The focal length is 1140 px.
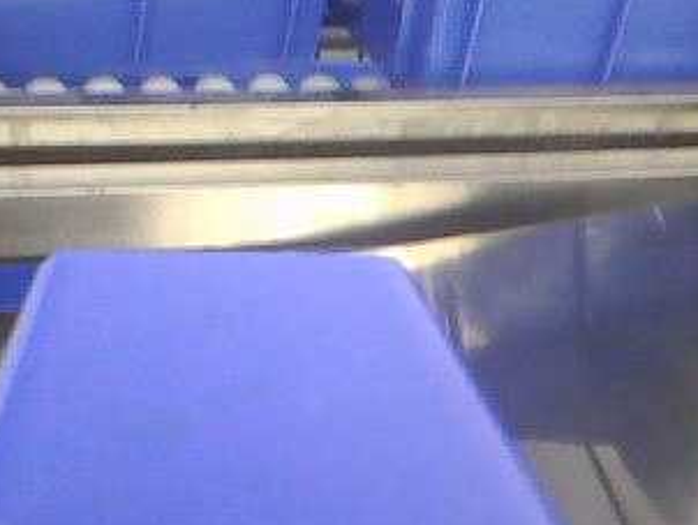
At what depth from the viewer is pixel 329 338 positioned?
3.95 inches

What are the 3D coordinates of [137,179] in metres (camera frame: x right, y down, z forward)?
(-0.114, -0.045, 0.609)

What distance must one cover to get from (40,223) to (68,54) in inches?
5.08

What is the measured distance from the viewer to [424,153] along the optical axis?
705 mm

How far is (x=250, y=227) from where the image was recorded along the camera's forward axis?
0.644 meters

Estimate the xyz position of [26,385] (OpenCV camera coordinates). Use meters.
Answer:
(-0.025, 0.010, 0.088)

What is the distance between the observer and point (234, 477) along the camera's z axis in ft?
0.258

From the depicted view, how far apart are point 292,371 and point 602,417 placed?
46.8 centimetres

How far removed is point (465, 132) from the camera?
2.324 feet

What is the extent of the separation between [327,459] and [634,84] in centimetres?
71.2

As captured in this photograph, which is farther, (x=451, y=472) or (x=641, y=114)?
(x=641, y=114)

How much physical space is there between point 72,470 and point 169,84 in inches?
24.52

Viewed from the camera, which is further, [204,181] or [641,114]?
[641,114]

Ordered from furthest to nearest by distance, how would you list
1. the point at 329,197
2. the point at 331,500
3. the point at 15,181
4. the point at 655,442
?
the point at 329,197
the point at 15,181
the point at 655,442
the point at 331,500

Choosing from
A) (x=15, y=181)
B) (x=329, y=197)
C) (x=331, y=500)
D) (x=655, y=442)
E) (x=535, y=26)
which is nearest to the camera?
(x=331, y=500)

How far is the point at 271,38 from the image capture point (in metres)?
0.725

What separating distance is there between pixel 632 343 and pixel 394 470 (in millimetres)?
529

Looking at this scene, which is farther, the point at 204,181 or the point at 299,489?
the point at 204,181

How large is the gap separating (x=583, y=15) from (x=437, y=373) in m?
0.664

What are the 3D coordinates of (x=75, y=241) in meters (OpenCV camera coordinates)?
(-0.148, -0.011, 0.605)

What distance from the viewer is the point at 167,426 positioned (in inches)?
3.31

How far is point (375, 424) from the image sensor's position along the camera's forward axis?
87 millimetres

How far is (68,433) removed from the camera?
0.267 feet
